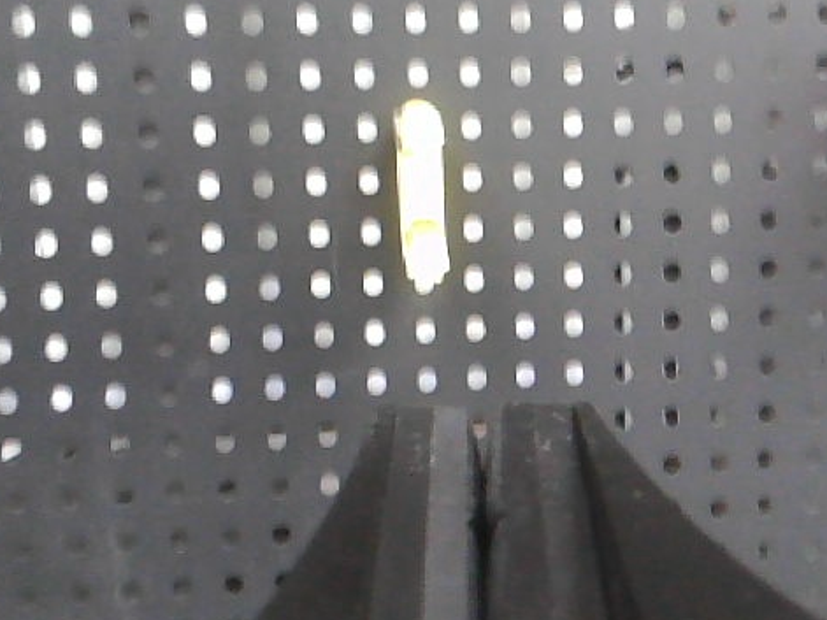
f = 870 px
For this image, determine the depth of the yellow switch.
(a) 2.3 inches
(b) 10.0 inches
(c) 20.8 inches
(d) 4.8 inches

b

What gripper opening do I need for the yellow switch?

0.5 inches

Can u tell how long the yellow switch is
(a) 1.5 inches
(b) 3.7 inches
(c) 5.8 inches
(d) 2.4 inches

d

